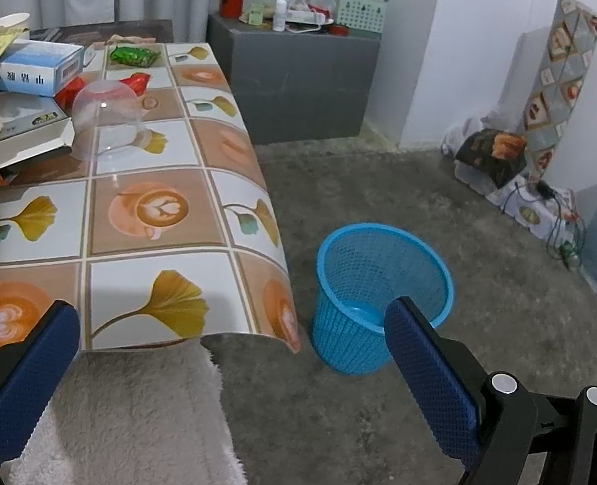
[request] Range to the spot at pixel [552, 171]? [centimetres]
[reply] around 128.4 centimetres
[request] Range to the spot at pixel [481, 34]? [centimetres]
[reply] around 121.7 centimetres
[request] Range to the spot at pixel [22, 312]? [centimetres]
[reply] around 17.7 centimetres
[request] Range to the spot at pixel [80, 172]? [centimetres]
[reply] around 27.9 centimetres
